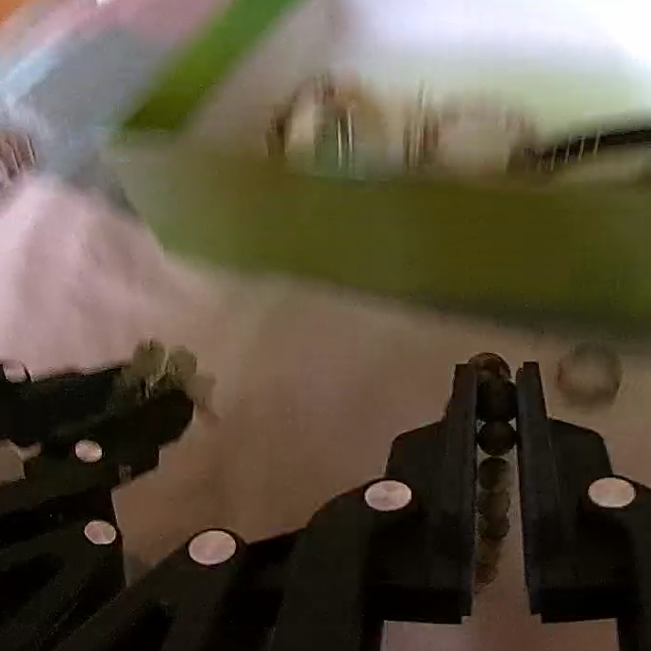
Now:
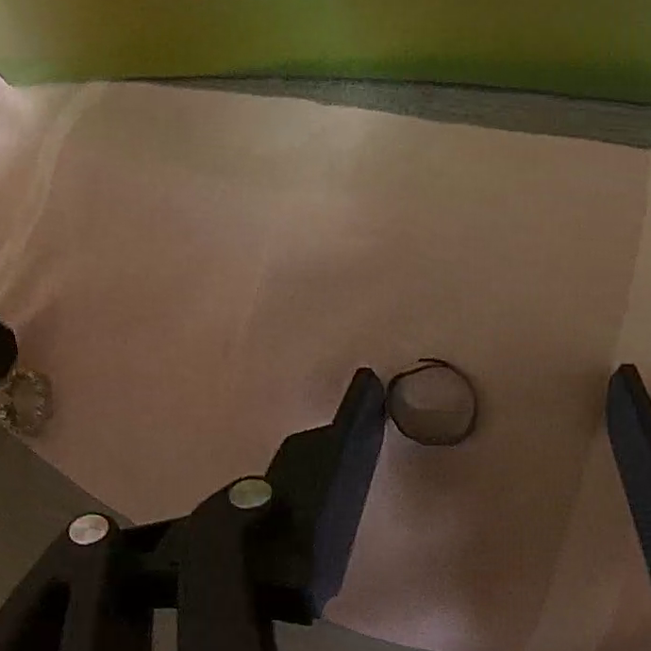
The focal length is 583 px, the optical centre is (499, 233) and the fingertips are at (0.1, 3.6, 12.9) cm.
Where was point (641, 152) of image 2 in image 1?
out of view
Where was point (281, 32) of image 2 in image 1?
[463, 274]
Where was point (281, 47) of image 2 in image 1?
[462, 283]
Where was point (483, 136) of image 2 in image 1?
out of view
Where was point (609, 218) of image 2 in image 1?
out of view
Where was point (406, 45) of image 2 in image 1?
[578, 297]
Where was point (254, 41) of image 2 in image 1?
[436, 276]
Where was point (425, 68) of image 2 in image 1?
[593, 312]
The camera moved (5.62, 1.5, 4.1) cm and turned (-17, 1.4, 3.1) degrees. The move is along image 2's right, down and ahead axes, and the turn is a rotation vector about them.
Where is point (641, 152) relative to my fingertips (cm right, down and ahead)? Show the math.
Match in image 1: out of view, so can't triangulate
Estimated depth ≈ 15.1 cm
Right of the camera ≈ 3.8 cm
Down from the camera ≈ -2.2 cm
From the fingertips = (right, down, depth) − fingertips = (3.8, -2.2, 15.1) − (0.1, 3.6, 12.9) = (3.7, -5.8, 2.2) cm
If I closed now, would that point be between the fingertips? no
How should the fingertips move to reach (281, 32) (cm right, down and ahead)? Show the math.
Match in image 1: (463, 274)
Lens distortion: too large to triangulate
Estimated depth ≈ 14.8 cm
Right of the camera ≈ -6.1 cm
Down from the camera ≈ -5.6 cm
From the fingertips = (right, down, depth) − fingertips = (-6.1, -5.6, 14.8) − (0.1, 3.6, 12.9) = (-6.2, -9.2, 1.9) cm
If I closed now, would that point be between the fingertips? no
